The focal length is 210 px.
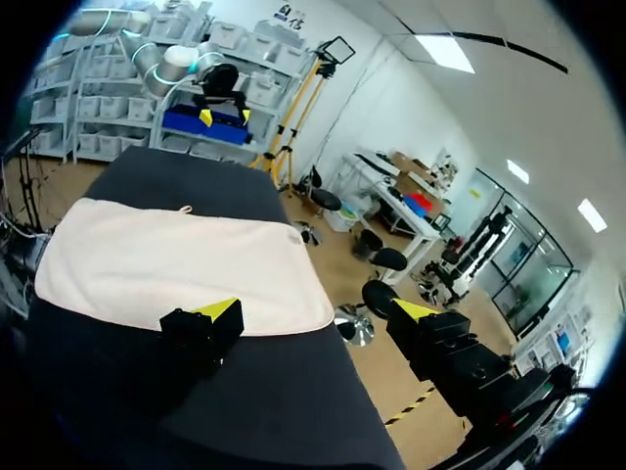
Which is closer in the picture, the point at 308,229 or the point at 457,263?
the point at 308,229

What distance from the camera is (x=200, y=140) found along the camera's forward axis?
173.2cm

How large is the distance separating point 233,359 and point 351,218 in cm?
218.9

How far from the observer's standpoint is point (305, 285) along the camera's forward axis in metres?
0.48

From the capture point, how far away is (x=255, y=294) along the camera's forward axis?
0.39 m

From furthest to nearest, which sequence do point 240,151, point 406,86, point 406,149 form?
1. point 406,149
2. point 406,86
3. point 240,151

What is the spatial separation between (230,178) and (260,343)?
0.61m

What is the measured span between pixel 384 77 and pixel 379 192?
1682mm

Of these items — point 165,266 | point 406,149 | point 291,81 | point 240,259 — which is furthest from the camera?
point 406,149

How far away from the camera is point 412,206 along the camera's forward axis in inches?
75.28

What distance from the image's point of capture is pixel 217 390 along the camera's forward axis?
21.1 centimetres

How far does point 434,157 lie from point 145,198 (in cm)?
430.5

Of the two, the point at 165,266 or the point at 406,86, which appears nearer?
the point at 165,266

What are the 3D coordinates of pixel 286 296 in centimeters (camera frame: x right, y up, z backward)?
(-6.7, -13.8, -42.5)

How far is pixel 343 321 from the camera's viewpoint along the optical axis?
55.63 inches

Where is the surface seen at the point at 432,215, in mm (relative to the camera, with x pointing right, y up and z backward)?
(1975, 272, -3136)

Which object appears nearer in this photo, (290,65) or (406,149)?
(290,65)

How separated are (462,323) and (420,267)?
3118 millimetres

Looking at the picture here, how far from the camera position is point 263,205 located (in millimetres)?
677

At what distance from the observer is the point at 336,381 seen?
31.0 cm

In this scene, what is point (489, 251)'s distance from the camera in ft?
6.85

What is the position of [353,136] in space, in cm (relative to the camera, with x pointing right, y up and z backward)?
(49.4, 130.1, -258.3)

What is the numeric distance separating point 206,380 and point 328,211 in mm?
2316
